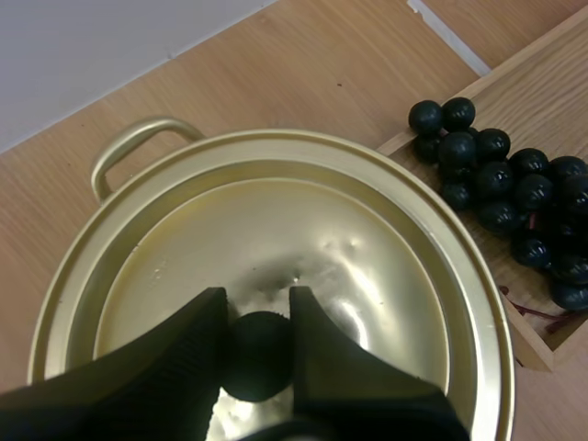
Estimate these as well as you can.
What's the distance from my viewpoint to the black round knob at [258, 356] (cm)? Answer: 11.1 centimetres
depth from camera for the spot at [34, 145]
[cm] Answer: 23.8 centimetres
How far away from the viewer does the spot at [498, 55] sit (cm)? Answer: 28.0 centimetres
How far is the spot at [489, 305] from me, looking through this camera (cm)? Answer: 14.5 centimetres
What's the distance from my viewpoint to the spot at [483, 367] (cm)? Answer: 14.2 centimetres
